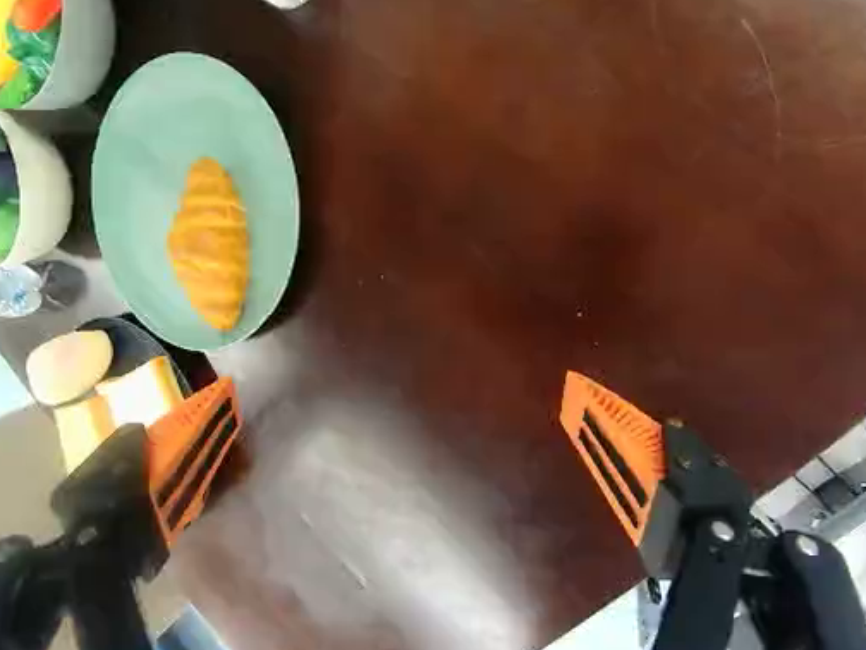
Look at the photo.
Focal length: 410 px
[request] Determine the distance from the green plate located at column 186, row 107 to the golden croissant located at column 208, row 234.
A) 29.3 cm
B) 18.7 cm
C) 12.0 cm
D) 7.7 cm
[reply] C
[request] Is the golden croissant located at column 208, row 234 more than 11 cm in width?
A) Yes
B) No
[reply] B
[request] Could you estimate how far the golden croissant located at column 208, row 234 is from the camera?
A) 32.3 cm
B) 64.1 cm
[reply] A
